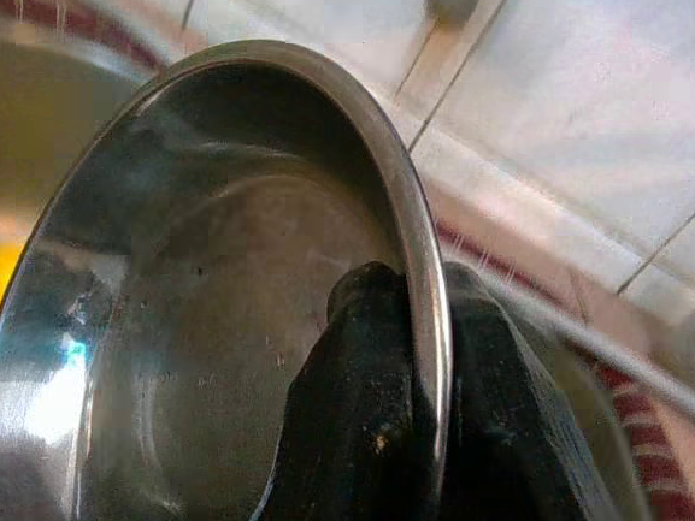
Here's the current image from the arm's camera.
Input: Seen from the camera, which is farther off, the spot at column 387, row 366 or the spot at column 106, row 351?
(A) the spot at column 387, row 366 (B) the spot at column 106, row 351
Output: (B)
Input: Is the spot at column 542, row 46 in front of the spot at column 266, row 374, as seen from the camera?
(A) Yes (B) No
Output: (B)
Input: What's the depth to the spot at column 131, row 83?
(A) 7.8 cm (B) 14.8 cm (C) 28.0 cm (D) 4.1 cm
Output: (C)
